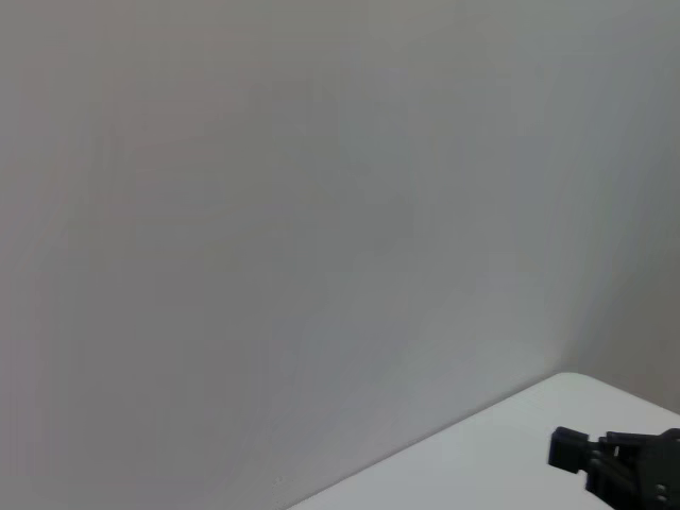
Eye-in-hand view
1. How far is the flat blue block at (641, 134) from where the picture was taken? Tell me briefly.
I don't see a flat blue block.
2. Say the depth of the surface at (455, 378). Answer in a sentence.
The photo places the surface at (455, 378) at a depth of 55.3 centimeters.
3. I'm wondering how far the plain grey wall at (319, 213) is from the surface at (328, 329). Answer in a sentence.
In the real scene, the surface at (328, 329) and the plain grey wall at (319, 213) are separated by 8.5 centimeters, point to point.
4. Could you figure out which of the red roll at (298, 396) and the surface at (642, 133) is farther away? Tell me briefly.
I can't see the red roll here.
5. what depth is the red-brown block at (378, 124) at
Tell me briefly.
I can't see the red-brown block here.
